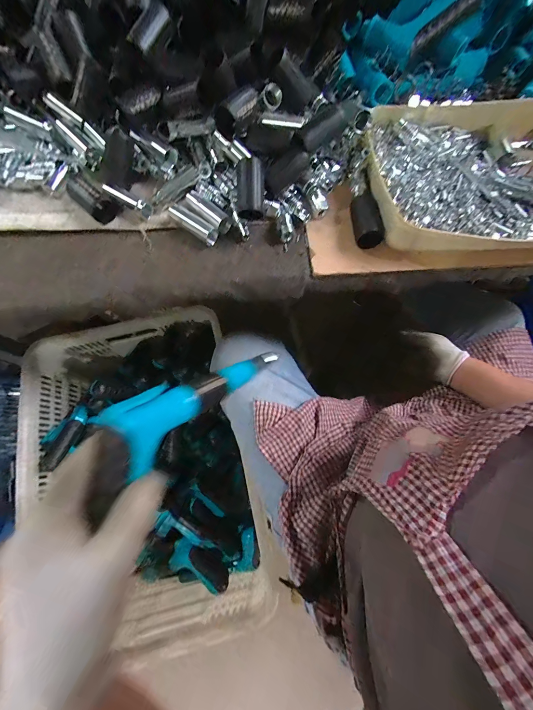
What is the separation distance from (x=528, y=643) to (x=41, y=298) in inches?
19.09

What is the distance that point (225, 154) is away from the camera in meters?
0.373

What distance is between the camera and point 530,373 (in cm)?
44.8

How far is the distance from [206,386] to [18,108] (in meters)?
0.508

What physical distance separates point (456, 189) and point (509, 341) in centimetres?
28.6

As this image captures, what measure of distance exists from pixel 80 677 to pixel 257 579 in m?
0.541

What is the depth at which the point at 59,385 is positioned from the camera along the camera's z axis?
65.9 centimetres

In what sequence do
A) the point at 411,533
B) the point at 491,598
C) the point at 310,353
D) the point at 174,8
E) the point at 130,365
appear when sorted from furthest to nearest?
1. the point at 310,353
2. the point at 130,365
3. the point at 174,8
4. the point at 411,533
5. the point at 491,598

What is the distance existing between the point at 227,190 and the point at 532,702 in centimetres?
48.3

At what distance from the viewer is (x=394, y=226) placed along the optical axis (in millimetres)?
328

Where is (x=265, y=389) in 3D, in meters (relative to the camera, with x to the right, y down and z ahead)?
(-0.001, 0.055, 0.439)

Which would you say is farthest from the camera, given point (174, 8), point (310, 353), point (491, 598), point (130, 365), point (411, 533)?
point (310, 353)

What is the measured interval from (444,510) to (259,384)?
293mm

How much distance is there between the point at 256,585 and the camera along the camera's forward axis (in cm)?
56.3

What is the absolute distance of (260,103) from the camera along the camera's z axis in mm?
360

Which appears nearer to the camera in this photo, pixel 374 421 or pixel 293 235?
pixel 293 235

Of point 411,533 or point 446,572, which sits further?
point 411,533

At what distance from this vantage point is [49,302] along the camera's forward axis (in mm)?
340

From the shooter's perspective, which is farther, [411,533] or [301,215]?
[301,215]

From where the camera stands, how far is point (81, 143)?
381 mm

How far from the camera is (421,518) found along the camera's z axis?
191 mm

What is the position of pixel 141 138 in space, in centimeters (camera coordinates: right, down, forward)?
(-17.4, -30.2, 38.4)

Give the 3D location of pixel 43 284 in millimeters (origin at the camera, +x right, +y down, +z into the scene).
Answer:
(-280, -89, 346)
